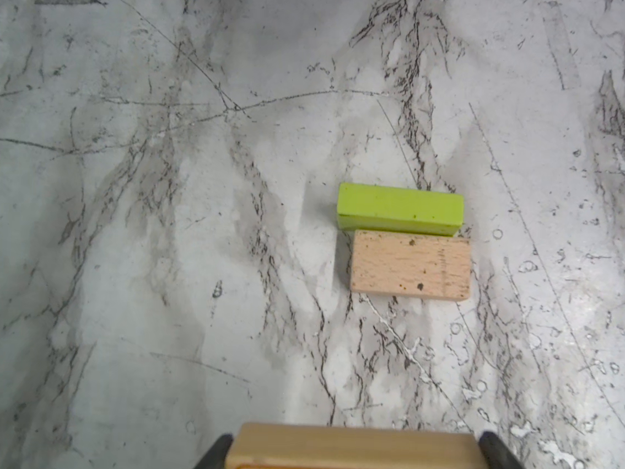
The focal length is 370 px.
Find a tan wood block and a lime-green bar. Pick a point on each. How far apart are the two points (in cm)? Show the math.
Tan wood block: at (402, 265), depth: about 18.4 cm
Lime-green bar: at (373, 207), depth: about 17.5 cm
Gap in the image plane: about 3.0 cm
Depth gap = 18.4 - 17.5 = 0.9 cm
Distance = sqrt(gap in the image plane^2 + depth gap^2) = sqrt(3.0^2 + 0.9^2) = 3.1 cm
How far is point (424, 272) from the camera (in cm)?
18.4
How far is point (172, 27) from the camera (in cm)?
23.2
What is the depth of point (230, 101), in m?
0.221
